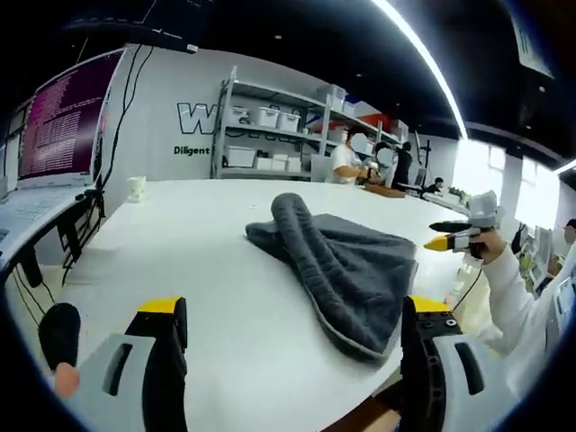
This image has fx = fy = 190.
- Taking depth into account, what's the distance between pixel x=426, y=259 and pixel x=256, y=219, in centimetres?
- Approx. 47.4 centimetres.
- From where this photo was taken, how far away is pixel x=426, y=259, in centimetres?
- Approx. 39.0 centimetres.
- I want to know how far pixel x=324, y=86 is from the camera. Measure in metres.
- Approx. 2.724 metres.
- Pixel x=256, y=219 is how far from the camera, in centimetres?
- Approx. 52.7 centimetres.
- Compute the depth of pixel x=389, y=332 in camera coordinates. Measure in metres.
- Approx. 0.172 metres.
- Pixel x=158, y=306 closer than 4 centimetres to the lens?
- No.
